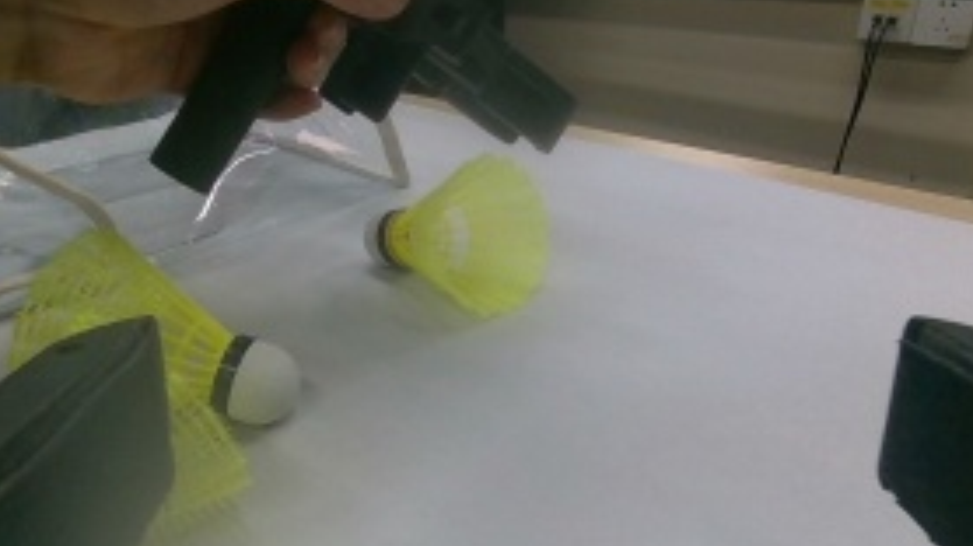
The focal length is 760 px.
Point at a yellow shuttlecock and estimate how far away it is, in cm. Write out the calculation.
Position in the image: (470, 236)
Edges: (435, 190), (508, 310)
Span in pixels = √((508 - 435)² + (310 - 190)²) = 140 px
Real span ≈ 5.8 cm
Depth = focal length · real span / span in pixels = 760 · 5.8 / 140 = 31.5 cm
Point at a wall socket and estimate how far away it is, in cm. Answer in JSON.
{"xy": [936, 19], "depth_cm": 124.9}
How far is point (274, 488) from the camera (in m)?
0.221
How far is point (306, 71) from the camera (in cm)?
26.1
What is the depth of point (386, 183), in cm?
45.8
